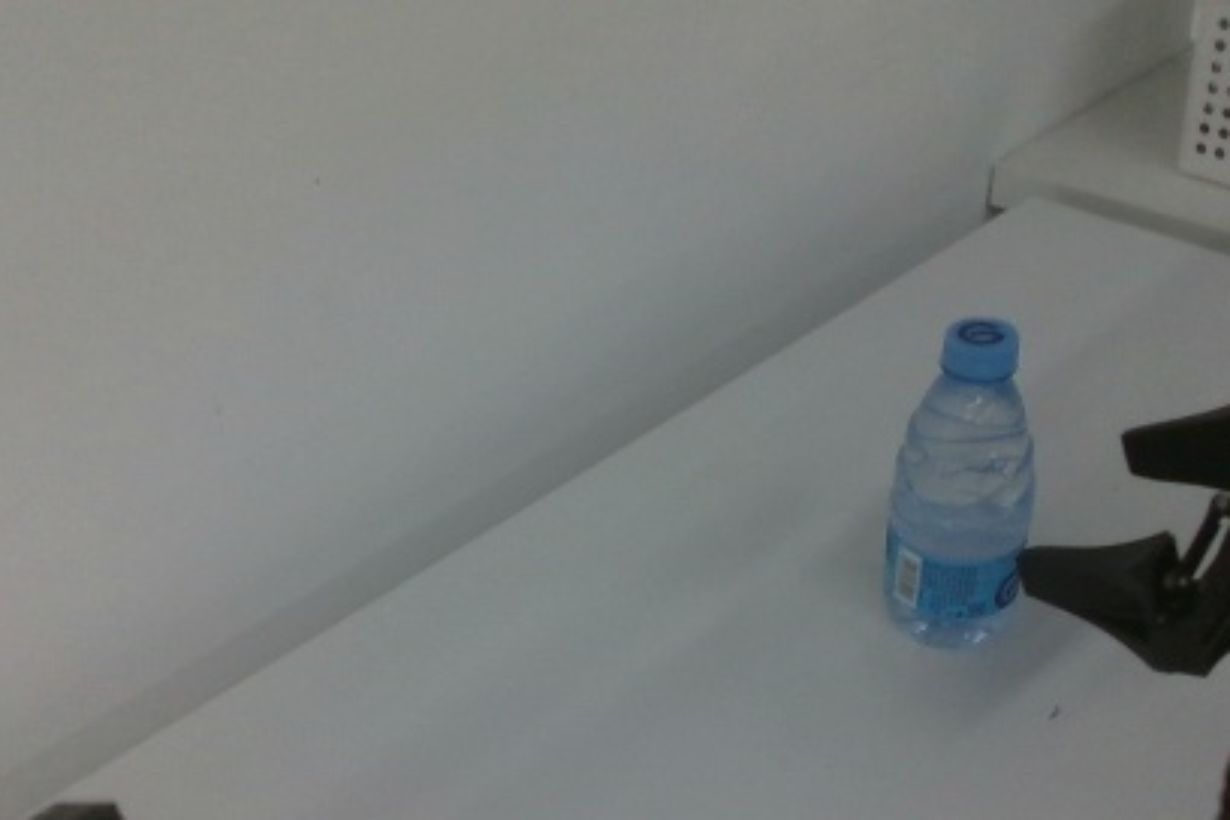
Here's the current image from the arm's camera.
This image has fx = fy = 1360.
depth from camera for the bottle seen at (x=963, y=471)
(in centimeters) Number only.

60.8

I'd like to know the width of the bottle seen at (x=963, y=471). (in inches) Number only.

2.4

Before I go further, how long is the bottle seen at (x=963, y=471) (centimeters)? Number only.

15.6

